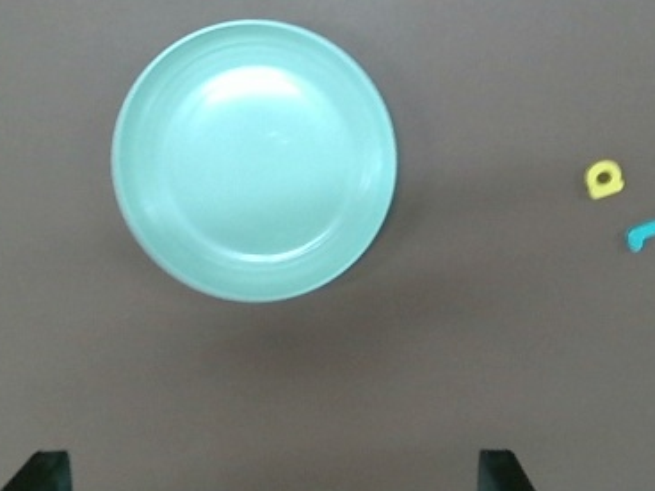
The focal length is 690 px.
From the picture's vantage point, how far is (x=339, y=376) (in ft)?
1.779

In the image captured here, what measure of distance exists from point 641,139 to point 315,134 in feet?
0.782

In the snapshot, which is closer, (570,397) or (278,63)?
(278,63)

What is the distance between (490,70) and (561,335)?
210mm

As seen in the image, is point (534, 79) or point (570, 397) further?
point (570, 397)

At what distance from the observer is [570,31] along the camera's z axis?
1.586ft

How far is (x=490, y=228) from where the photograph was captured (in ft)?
1.694

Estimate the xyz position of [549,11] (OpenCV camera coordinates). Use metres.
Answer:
(0.157, -0.166, 0.480)

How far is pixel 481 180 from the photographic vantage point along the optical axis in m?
0.508

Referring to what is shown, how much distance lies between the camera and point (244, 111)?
49.0cm

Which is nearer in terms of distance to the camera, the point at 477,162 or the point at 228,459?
the point at 477,162

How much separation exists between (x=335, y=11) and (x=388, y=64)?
0.053 metres

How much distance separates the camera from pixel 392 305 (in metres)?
0.530

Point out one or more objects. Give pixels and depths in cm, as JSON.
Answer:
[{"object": "green plate", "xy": [255, 160], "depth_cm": 49.8}]

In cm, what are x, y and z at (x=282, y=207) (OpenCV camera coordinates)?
(-3.3, -2.9, 50.6)

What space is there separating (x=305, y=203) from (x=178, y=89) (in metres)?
0.122

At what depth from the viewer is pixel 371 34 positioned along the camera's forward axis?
0.483 meters

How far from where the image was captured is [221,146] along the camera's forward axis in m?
0.495
